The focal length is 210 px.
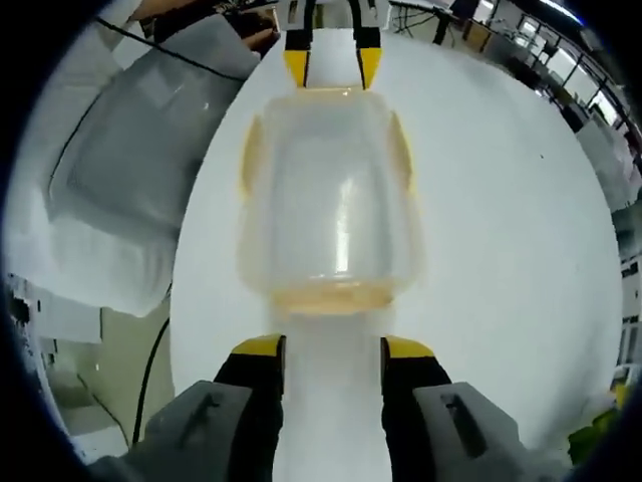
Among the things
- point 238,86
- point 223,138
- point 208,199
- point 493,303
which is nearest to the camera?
point 493,303

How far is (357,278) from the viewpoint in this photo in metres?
0.179

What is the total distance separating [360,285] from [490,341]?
0.503 feet

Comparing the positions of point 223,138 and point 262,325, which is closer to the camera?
point 262,325

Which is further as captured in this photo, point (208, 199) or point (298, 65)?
point (208, 199)

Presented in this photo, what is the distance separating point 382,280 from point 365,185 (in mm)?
95

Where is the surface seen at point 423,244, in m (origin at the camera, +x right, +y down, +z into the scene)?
(0.089, 0.000, 0.186)

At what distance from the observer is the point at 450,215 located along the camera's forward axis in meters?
0.194

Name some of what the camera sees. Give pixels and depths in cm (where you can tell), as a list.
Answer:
- chair [130,171]
- container [331,201]: 20.1 cm
- end latch [331,296]: 17.5 cm

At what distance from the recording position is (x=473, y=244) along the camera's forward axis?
0.184 metres

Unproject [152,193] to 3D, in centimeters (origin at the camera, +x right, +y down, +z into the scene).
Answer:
(-20.9, -6.1, 18.3)

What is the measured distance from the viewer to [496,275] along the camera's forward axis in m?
0.173

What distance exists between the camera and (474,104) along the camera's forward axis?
0.262m

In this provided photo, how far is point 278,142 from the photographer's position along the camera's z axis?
0.227 metres

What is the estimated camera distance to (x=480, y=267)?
0.580 ft

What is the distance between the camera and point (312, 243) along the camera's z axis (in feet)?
0.621

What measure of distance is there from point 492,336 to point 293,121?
0.341 metres

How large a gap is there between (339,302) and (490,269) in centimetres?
16.2
